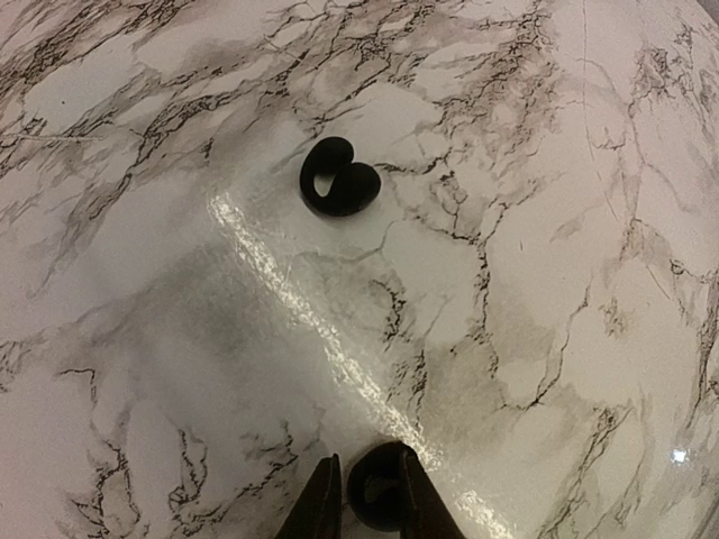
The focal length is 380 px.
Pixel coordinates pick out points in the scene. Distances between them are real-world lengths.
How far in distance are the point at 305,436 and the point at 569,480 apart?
9.9 cm

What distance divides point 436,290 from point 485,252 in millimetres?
24

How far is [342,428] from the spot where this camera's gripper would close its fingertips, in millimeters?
18

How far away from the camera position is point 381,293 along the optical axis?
4.63 inches

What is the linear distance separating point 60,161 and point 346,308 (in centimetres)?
12.2

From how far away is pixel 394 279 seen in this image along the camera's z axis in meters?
0.119

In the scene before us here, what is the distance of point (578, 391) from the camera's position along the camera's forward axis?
12.3cm

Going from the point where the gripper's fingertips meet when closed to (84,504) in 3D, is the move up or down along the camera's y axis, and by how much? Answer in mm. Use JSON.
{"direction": "down", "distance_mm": 22}

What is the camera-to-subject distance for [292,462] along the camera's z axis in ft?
0.335

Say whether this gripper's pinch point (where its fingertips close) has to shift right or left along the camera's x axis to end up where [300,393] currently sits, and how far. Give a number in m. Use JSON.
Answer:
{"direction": "left", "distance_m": 0.020}

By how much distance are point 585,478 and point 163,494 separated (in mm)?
150

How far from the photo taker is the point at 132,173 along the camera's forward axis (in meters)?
0.111

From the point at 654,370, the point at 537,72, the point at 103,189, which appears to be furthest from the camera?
the point at 537,72

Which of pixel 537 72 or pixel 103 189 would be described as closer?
pixel 103 189

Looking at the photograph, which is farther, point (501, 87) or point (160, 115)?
point (501, 87)

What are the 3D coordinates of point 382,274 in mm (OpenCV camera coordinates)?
(5, -1, 119)

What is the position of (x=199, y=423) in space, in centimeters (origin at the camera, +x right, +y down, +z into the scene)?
(-5.0, 4.4, 9.9)

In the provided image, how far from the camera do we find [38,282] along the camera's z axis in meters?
0.097

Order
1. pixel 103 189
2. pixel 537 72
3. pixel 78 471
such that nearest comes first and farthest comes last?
pixel 78 471 → pixel 103 189 → pixel 537 72

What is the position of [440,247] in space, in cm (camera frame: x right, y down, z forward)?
(2.5, -1.0, 12.4)

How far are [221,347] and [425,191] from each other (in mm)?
84

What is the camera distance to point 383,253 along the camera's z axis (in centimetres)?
12.0

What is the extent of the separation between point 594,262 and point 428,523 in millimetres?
123

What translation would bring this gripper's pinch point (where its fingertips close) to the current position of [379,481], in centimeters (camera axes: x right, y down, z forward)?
(0.3, 0.8, 1.0)

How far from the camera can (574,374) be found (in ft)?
0.407

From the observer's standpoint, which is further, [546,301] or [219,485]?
[546,301]

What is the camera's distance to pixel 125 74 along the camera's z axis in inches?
4.65
